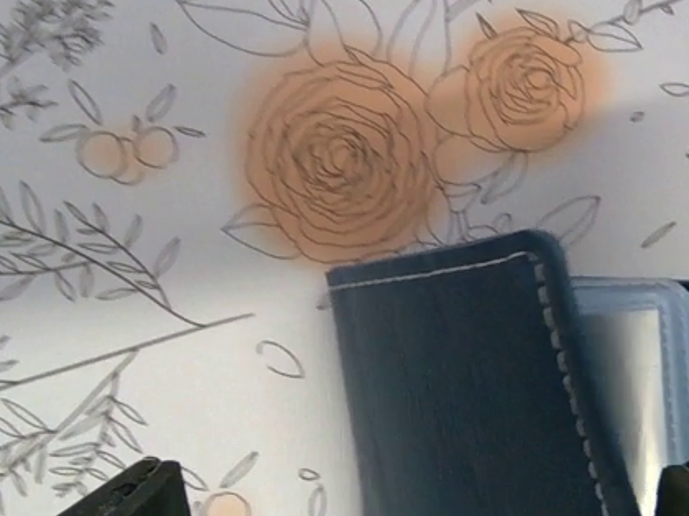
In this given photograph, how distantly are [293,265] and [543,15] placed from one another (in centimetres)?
7.5

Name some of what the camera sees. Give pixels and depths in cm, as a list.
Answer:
- dark blue card holder (467, 410): 10.4 cm

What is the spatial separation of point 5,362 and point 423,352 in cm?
8.7

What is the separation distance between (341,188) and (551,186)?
45 mm

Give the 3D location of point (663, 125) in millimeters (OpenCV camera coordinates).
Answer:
(70, -29, 149)

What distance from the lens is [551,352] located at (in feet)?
0.286

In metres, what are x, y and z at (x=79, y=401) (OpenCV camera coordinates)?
(-0.053, 0.029, 0.149)

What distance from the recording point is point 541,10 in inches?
5.77

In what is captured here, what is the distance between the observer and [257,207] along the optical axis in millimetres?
148

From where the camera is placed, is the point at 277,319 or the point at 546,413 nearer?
the point at 546,413

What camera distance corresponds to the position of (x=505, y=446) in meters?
0.098

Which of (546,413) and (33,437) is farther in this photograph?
(33,437)

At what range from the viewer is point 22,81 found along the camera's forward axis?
145 mm

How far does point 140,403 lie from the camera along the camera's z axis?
0.150 meters

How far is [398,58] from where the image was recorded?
147mm

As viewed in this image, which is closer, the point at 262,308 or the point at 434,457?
the point at 434,457

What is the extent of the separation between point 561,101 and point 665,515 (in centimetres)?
9.3

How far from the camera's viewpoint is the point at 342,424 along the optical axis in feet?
0.496
